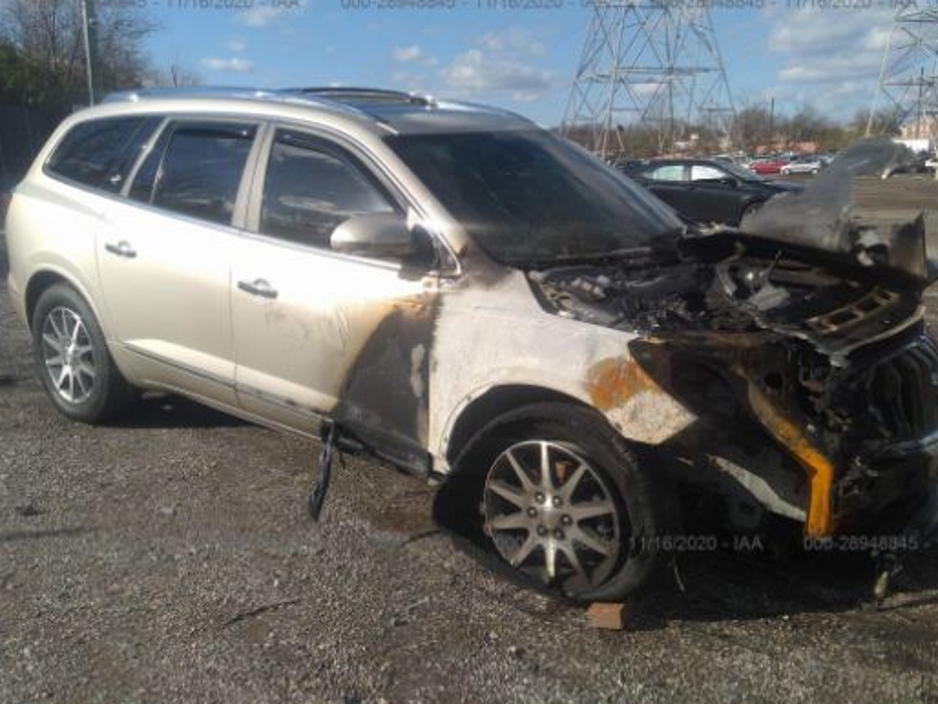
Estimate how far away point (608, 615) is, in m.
3.197
